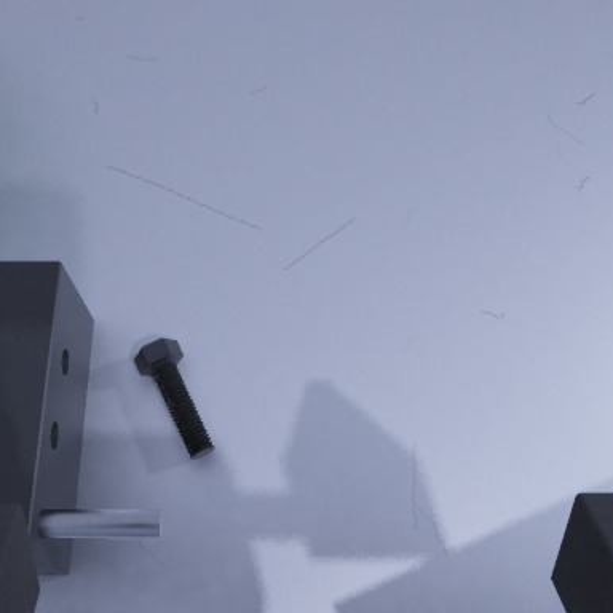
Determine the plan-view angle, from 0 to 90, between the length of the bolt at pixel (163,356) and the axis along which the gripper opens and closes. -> approx. 65 degrees
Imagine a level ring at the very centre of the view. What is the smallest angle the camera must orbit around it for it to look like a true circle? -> approx. 23 degrees
